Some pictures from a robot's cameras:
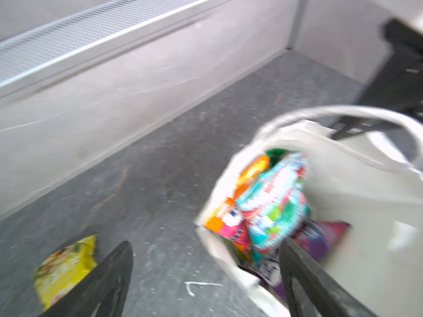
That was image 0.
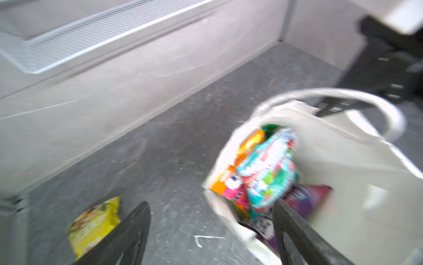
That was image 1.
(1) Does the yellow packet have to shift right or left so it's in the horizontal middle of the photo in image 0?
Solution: right
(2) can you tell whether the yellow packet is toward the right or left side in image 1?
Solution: left
